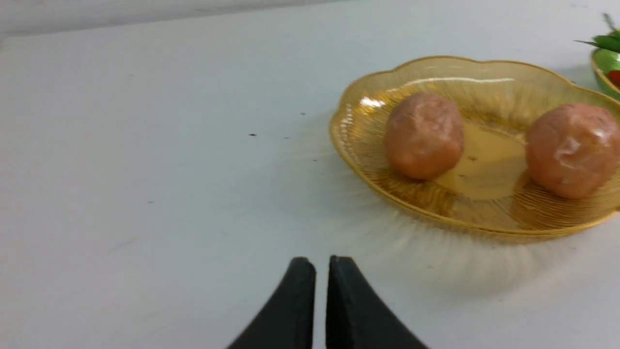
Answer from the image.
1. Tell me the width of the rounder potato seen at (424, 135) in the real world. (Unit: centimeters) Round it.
I'd estimate 6 cm.
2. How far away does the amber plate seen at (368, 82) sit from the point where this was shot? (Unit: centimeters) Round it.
Roughly 44 cm from the viewpoint.
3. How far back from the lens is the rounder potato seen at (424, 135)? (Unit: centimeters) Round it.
33 cm from the camera.
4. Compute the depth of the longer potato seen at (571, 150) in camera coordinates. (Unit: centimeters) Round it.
That's 31 cm.
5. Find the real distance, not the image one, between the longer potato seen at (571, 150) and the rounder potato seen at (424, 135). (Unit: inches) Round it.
Estimated: 4 in.
